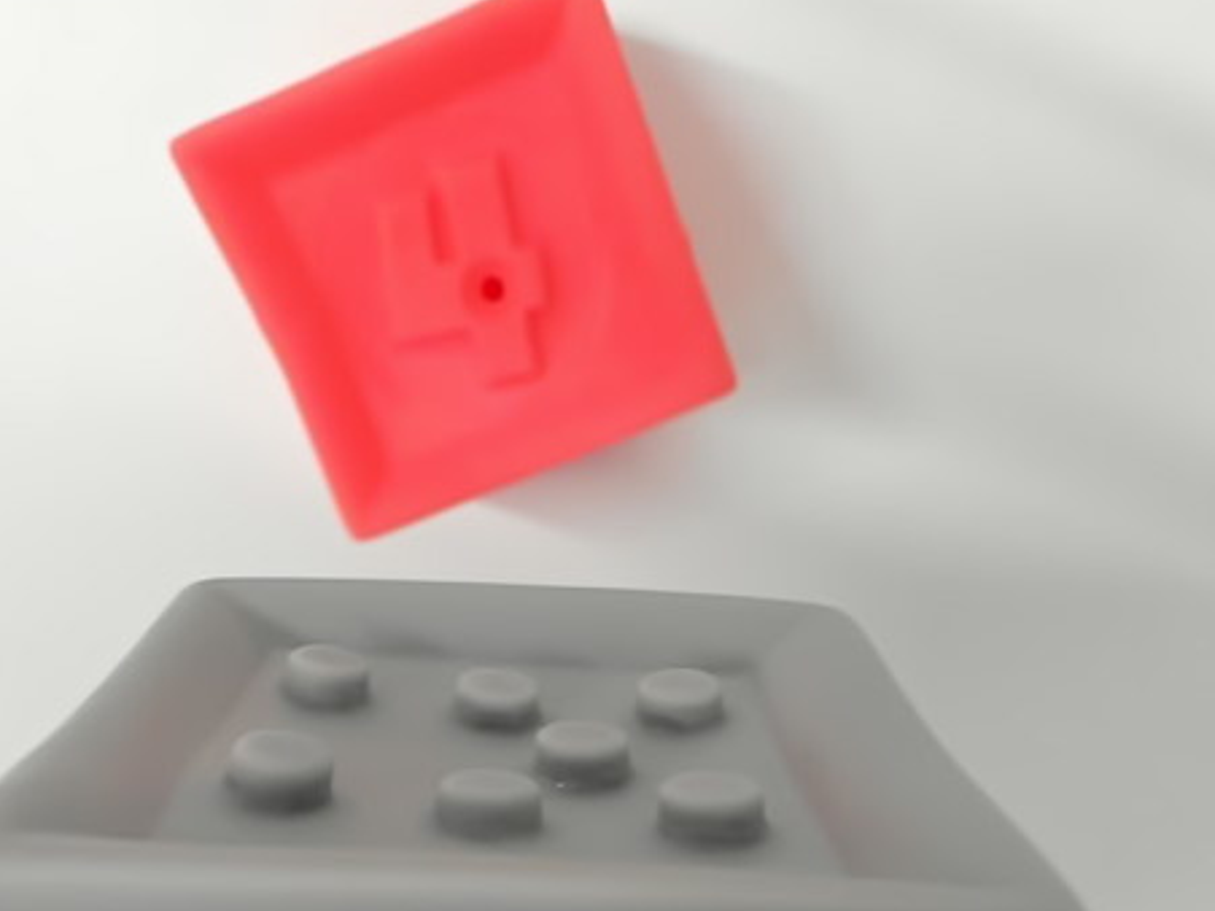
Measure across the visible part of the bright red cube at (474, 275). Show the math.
Actual size ≈ 5.4 cm
Edge pixels: (374, 49), (558, 462)
Apparent size = √((558 - 374)² + (462 - 49)²) = 452 px
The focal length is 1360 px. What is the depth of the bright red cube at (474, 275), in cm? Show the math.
Depth = focal length · actual size / apparent size = 1360 · 5.4 / 452 = 16.2 cm
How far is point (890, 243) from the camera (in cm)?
21.9
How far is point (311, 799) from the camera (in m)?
0.079
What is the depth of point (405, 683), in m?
0.099
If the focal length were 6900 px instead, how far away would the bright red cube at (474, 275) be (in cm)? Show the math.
Depth = focal length · actual size / apparent size = 6900 · 5.4 / 452 = 82.4 cm
